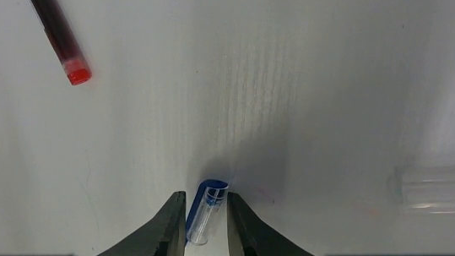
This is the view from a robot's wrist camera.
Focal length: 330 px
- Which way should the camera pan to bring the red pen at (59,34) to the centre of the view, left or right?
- left
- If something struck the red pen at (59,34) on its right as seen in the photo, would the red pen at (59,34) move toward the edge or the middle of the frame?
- the edge
